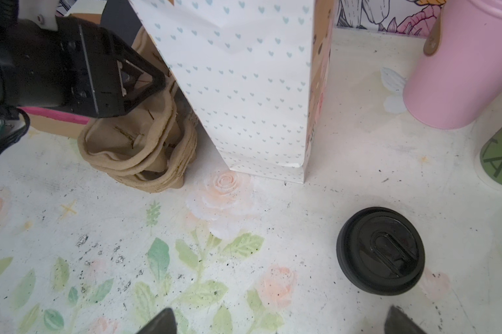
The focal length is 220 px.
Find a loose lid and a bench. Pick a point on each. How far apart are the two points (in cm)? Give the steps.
Loose lid: at (381, 250), depth: about 22.9 cm
Bench: at (345, 177), depth: about 30.0 cm
Gap in the image plane: about 7.8 cm
Depth gap = 30.0 - 22.9 = 7.1 cm
Distance = sqrt(gap in the image plane^2 + depth gap^2) = sqrt(7.8^2 + 7.1^2) = 10.5 cm
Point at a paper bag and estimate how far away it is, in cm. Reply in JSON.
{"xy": [243, 82], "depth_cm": 16.5}
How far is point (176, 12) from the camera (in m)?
0.130
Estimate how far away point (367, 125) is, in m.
0.322
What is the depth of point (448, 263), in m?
0.251
